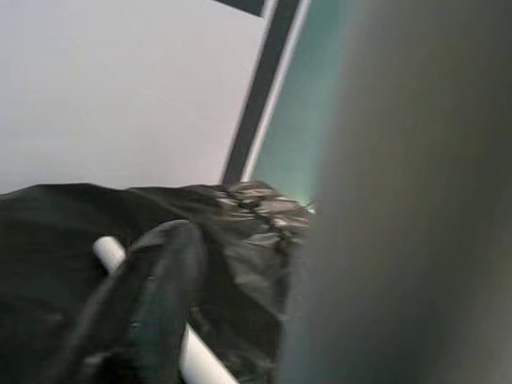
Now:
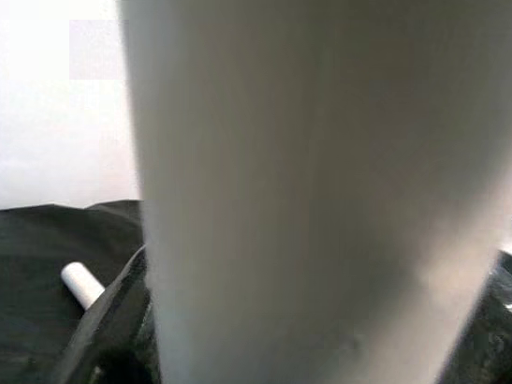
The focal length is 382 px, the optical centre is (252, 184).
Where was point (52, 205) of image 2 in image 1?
[89, 184]
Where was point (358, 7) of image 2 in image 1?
out of view
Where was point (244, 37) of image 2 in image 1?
out of view
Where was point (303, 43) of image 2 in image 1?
out of view
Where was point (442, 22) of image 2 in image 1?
out of view
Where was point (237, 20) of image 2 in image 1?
out of view
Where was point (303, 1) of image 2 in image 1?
out of view
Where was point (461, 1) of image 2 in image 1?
out of view
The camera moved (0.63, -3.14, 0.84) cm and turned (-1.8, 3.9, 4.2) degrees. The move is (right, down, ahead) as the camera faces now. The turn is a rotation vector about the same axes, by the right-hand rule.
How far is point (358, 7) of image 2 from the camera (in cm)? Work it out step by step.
In image 1: out of view, so can't triangulate
Depth ~ 4.6 cm
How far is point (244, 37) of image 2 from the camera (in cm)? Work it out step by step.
In image 1: out of view, so can't triangulate
Depth ~ 5.0 cm
